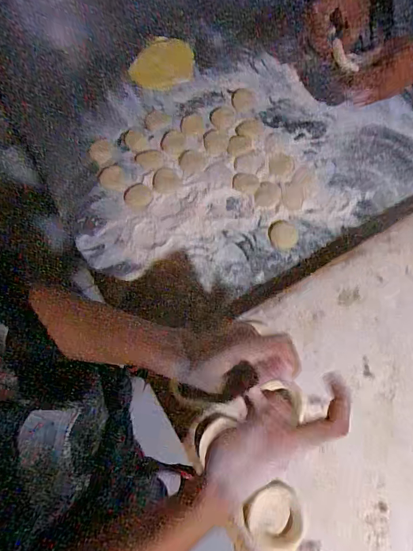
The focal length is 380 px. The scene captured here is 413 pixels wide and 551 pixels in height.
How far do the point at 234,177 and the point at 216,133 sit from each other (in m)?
0.099

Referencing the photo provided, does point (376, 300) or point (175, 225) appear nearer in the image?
point (376, 300)

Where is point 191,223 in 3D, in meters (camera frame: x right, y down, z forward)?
(-0.024, -0.083, 0.604)

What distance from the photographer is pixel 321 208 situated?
612mm

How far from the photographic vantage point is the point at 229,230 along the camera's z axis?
0.602m

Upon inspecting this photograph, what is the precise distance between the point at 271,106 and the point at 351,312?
399 millimetres

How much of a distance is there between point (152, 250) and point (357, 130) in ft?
1.350

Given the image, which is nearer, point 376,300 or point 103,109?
point 376,300

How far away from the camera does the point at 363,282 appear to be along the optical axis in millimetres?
522

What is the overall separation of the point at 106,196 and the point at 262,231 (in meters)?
0.265

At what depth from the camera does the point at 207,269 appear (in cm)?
58.3

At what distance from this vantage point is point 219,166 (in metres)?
0.642

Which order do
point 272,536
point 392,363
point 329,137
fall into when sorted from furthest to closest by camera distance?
1. point 329,137
2. point 392,363
3. point 272,536

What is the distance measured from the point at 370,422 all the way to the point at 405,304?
17.0cm

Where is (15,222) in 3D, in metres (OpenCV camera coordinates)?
(-0.298, -0.083, 0.593)

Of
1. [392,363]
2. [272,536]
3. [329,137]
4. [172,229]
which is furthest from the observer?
[329,137]

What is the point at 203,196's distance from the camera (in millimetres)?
623

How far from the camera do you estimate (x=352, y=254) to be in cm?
53.7

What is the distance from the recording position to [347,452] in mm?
443

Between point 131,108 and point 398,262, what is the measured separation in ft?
1.769

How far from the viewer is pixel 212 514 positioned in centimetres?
41.4

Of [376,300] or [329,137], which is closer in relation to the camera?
[376,300]

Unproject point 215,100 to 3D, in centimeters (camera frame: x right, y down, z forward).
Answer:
(1.6, -32.0, 69.4)
